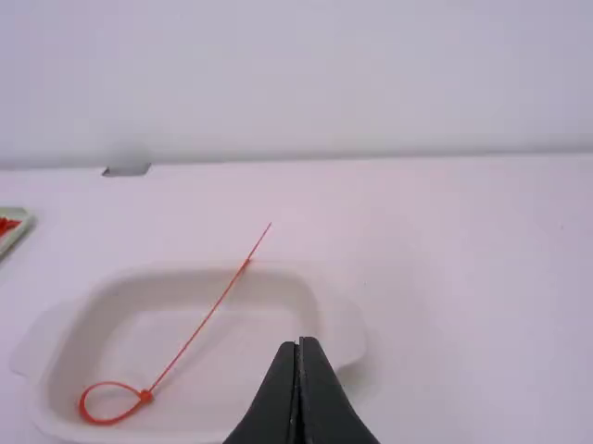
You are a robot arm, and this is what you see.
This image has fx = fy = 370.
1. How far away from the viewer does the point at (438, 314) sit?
Approx. 31.5 cm
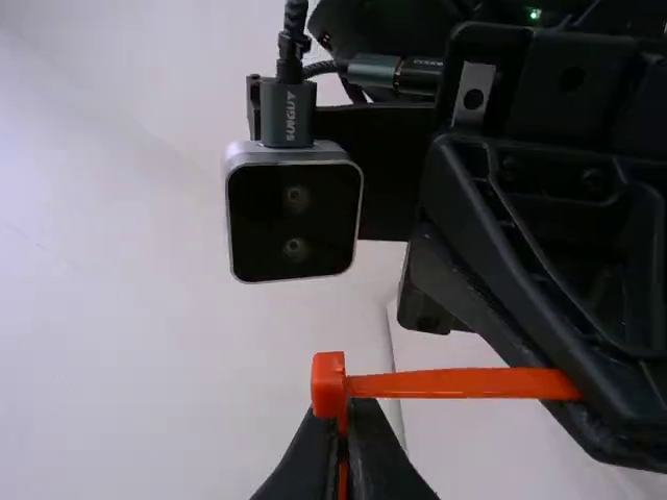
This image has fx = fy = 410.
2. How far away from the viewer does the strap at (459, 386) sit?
Approx. 7.2 cm
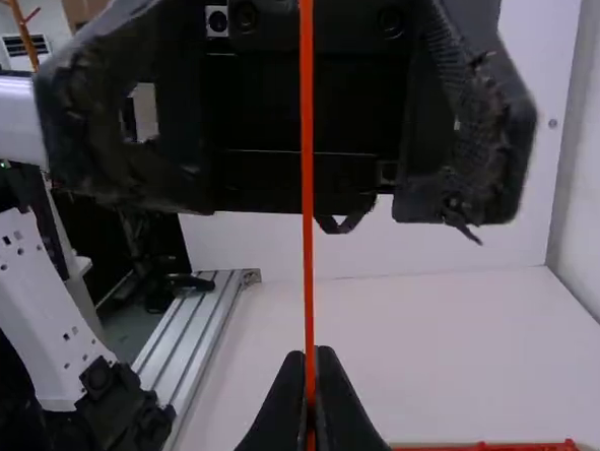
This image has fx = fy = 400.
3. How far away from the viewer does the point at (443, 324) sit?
Approx. 70.9 cm
